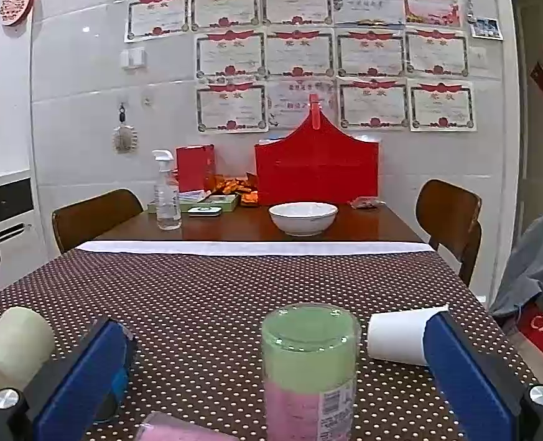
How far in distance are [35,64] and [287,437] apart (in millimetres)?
1856

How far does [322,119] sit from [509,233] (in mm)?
981

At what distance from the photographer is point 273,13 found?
1.322 metres

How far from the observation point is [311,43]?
4.394 ft

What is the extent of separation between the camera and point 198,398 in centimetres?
36.0

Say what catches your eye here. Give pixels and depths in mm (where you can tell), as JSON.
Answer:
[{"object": "brown dotted tablecloth", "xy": [209, 299], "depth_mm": 592}, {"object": "upright glass cup", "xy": [308, 392]}, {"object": "white paper cup", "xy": [398, 333], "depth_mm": 383}, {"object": "cream cup", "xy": [14, 349], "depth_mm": 319}]

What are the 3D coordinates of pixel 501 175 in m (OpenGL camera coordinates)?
(0.957, 0.182, -1.388)

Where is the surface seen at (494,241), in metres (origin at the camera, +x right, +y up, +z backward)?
(0.958, -0.093, -1.453)

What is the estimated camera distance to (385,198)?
145.3cm

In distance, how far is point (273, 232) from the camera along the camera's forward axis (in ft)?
3.175

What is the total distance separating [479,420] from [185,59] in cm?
153.5

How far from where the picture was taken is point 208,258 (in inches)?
30.56

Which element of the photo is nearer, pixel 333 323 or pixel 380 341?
pixel 333 323

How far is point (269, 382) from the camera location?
0.247 meters

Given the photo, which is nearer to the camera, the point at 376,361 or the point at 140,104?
the point at 376,361

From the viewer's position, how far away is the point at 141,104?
1.450 m

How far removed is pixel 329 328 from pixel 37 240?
1777mm

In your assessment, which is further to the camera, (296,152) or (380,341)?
(296,152)
